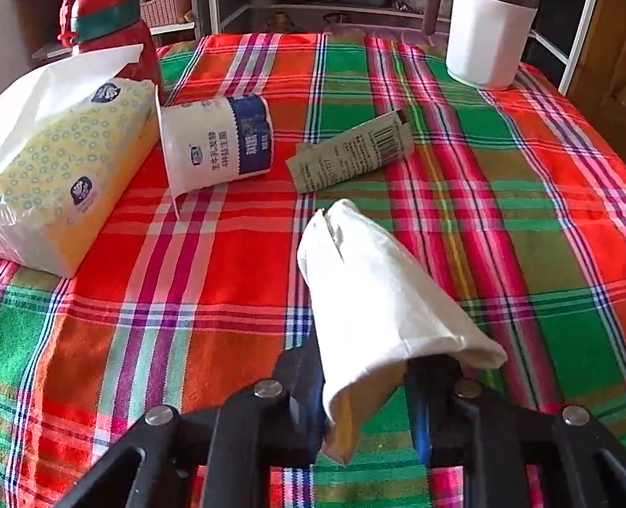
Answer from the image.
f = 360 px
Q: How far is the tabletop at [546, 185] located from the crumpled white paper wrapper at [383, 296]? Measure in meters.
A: about 0.181 m
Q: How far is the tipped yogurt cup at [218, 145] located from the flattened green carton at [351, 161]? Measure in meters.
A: about 0.075 m
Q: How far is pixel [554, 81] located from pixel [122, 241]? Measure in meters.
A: about 1.181 m
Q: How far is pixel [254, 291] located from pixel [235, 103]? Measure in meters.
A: about 0.098 m
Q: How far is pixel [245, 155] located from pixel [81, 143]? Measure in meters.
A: about 0.098 m
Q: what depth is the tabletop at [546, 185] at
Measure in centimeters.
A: about 20.0 cm
